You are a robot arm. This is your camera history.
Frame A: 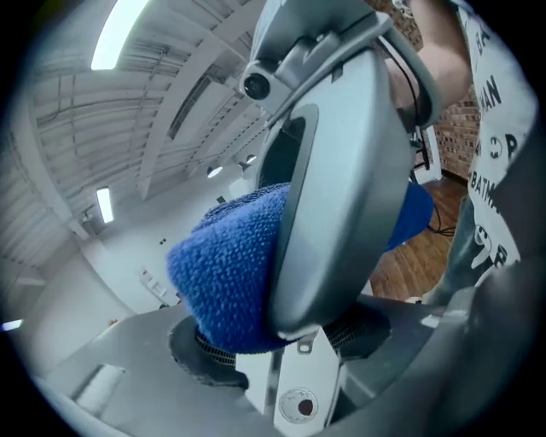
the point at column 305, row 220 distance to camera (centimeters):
5.0
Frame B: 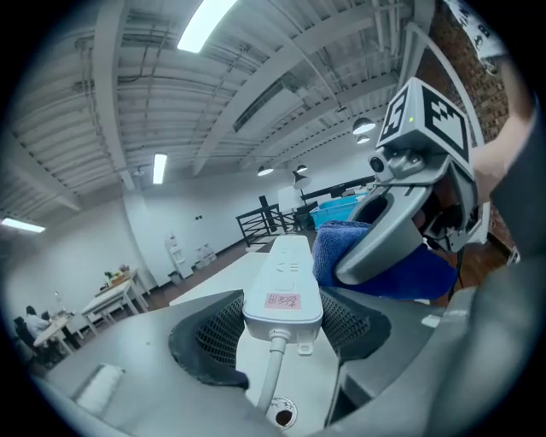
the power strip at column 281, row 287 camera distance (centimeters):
9.6
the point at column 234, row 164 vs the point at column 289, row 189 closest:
point at column 289, row 189
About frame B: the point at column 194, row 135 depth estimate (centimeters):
215.7
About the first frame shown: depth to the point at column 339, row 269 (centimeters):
4.4
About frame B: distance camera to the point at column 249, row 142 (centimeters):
336.7
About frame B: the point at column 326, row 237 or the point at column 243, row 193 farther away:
point at column 243, row 193
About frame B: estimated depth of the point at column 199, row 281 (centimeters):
237.0
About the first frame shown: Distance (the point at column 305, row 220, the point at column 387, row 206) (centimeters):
3.4
